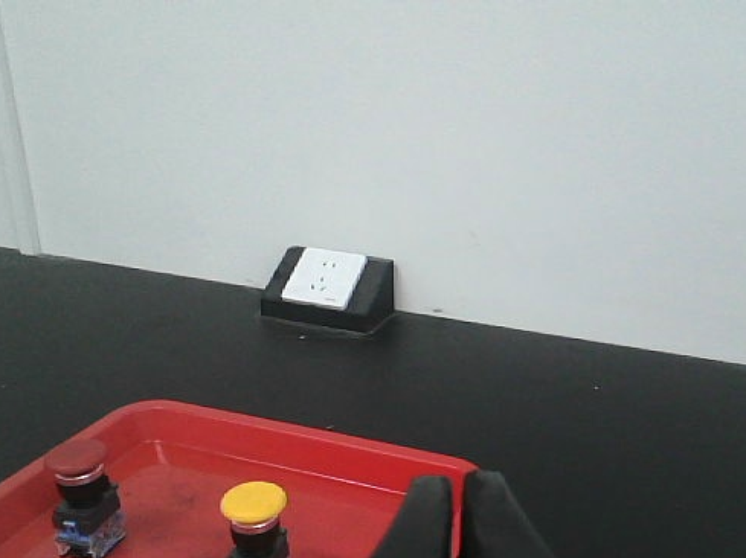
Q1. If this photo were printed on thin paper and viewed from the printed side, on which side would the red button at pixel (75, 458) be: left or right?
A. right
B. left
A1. B

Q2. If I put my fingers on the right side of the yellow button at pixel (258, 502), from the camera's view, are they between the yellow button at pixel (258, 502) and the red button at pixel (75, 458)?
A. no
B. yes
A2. A

